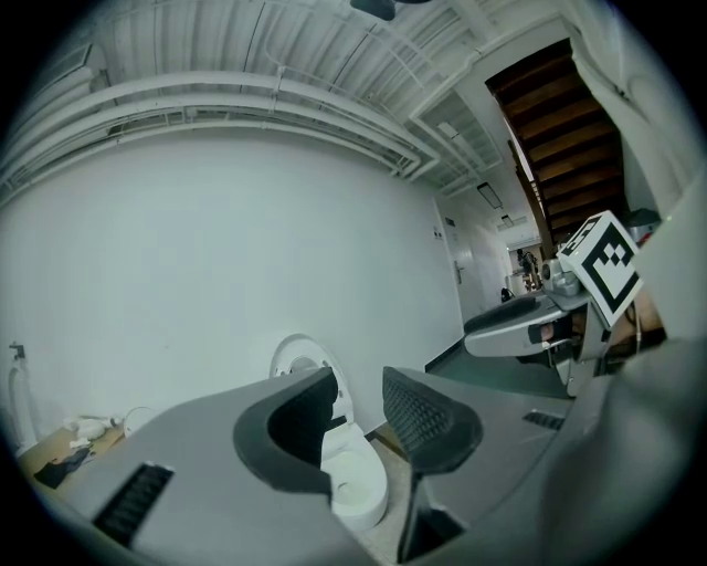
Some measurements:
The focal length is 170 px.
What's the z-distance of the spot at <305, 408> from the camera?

8.1 cm

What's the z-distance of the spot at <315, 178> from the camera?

122.8 cm

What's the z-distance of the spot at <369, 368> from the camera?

117.0 cm

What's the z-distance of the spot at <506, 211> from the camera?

336.3 cm

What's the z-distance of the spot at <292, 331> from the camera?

94.5 cm

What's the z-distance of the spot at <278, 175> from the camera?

106.4 cm

